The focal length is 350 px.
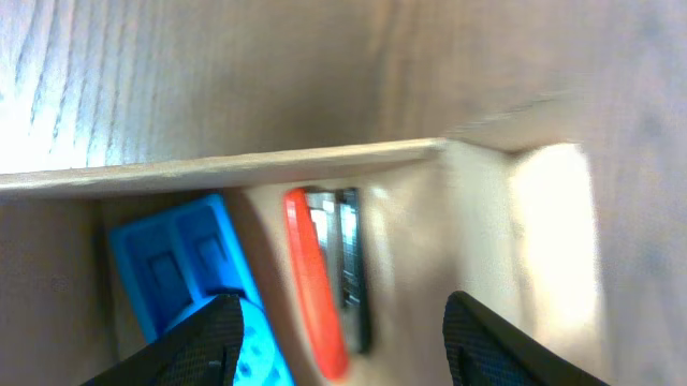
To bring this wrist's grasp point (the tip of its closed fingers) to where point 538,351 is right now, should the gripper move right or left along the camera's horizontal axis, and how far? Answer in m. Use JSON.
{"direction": "right", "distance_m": 0.037}

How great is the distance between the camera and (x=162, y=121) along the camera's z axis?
0.181 m

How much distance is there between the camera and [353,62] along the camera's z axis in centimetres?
21.3

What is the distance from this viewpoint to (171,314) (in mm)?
166

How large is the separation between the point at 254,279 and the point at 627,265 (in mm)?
291

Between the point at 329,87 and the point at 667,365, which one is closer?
the point at 329,87

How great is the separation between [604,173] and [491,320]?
26.7 centimetres

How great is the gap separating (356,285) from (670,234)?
28.6 cm

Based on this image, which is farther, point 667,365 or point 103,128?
point 667,365

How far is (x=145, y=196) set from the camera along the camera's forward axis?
17.6 centimetres

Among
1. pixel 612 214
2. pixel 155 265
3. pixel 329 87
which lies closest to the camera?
pixel 155 265

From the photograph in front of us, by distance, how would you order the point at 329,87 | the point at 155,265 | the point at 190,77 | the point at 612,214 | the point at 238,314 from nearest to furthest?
the point at 238,314, the point at 155,265, the point at 190,77, the point at 329,87, the point at 612,214

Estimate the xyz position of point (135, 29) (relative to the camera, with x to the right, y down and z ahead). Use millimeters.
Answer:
(-106, -84, 179)

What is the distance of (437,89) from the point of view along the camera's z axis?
229 mm

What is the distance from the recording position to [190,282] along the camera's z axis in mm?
168

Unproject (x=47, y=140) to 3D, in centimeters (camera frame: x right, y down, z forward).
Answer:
(-14.1, -2.4, 16.6)

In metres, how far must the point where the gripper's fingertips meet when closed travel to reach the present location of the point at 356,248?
0.107

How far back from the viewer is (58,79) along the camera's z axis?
16.8 cm

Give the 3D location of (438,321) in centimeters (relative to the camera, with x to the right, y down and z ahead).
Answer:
(6.4, 8.4, 22.6)

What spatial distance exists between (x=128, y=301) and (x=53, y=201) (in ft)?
0.198

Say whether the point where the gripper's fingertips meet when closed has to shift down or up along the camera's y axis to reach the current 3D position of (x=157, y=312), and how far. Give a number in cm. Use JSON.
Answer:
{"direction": "down", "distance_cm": 2.3}

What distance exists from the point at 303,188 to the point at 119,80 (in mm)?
109

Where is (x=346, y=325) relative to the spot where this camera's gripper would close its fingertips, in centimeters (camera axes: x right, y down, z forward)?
(0.4, 4.3, 10.6)

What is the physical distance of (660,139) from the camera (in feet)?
0.955

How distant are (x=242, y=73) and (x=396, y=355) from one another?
192 mm

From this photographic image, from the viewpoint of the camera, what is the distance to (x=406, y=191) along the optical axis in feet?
0.718
